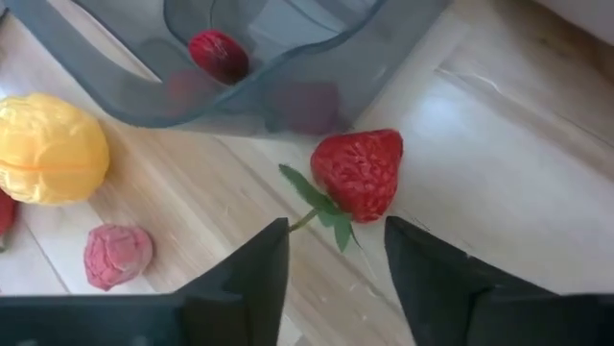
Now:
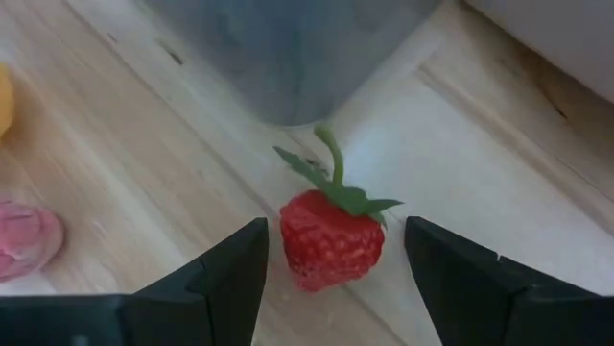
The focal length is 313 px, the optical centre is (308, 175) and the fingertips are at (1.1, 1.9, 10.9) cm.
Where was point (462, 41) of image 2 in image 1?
[493, 25]
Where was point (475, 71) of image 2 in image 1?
[508, 59]
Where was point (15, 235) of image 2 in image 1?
[120, 253]
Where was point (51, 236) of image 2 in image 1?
[144, 250]
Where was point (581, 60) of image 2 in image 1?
out of view
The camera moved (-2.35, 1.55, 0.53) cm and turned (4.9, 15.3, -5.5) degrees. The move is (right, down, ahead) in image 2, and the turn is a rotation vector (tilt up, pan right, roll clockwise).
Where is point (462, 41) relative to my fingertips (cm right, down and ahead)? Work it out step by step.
In image 1: (493, 25)
Lens distortion: small
Corrected for the turn = (493, 25) rotated by (-4.9, -15.3, 5.5) degrees = (400, 83)
Disparity in x = 400 - 462 = -62 px
Pixels from centre = 400 - 308 = 92 px
Depth = (focal length * move right - pixels from centre * move ahead) / disparity = (313 * (-2.35) - 92 * 0.53) / (-62) = (-735.55 - 48.76) / (-62) = -784.31 / (-62) = 12.7 cm
Right of the camera = (x - centre x) * depth / focal length = (462 - 308) * 12.7 / 313 = 6.2 cm
Down from the camera = (y - centre y) * depth / focal length = (41 - 175) * 12.7 / 313 = -5.4 cm
From the fingertips = (right, down, depth) - fingertips = (6.2, -5.4, 12.7) - (1.1, 1.9, 10.9) = (5.1, -7.3, 1.8) cm
Between the fingers? no
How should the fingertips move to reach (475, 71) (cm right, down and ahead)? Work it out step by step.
In image 1: (508, 59)
Lens distortion: small
Corrected for the turn = (508, 59) rotated by (-4.9, -15.3, 5.5) degrees = (410, 114)
Disparity in x = 410 - 475 = -65 px
Pixels from centre = 410 - 308 = 102 px
Depth = (focal length * move right - pixels from centre * move ahead) / disparity = (313 * (-2.35) - 102 * 0.53) / (-65) = (-735.55 - 54.06) / (-65) = -789.61 / (-65) = 12.1 cm
Right of the camera = (x - centre x) * depth / focal length = (475 - 308) * 12.1 / 313 = 6.5 cm
Down from the camera = (y - centre y) * depth / focal length = (71 - 175) * 12.1 / 313 = -4.0 cm
From the fingertips = (right, down, depth) - fingertips = (6.5, -4.0, 12.1) - (1.1, 1.9, 10.9) = (5.4, -5.9, 1.2) cm
Between the fingers? no
